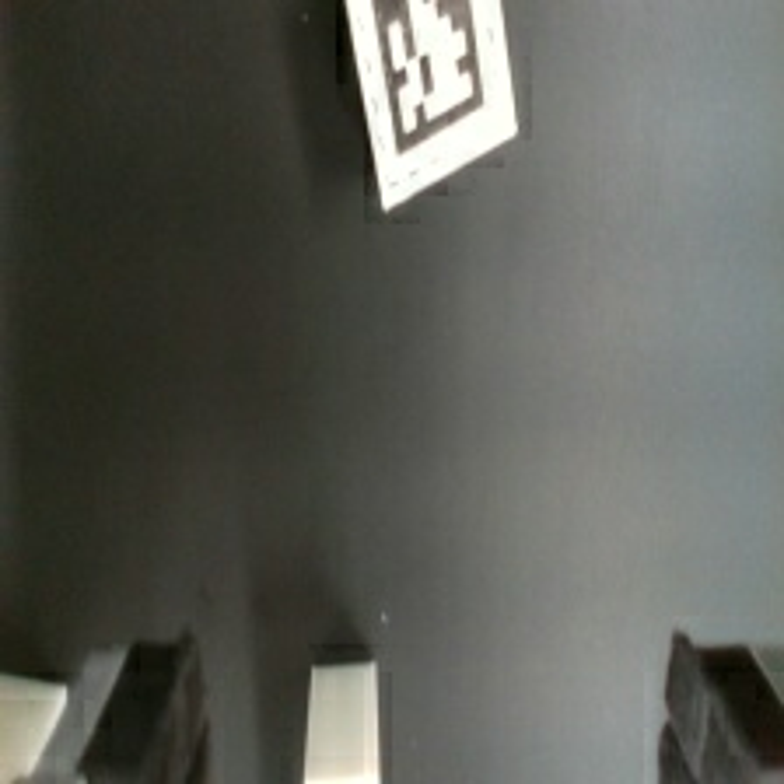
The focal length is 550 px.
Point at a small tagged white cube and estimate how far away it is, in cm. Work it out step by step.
Location: (341, 747)
Edge pixels: (309, 722), (376, 722)
Span in pixels = 376 - 309 = 67 px
Real span ≈ 2.0 cm
Distance from the camera = focal length * real span / span in pixels = 550 * 2.0 / 67 = 16.4 cm
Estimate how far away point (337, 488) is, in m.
0.17
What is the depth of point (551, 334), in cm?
16.3
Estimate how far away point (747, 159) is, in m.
0.16
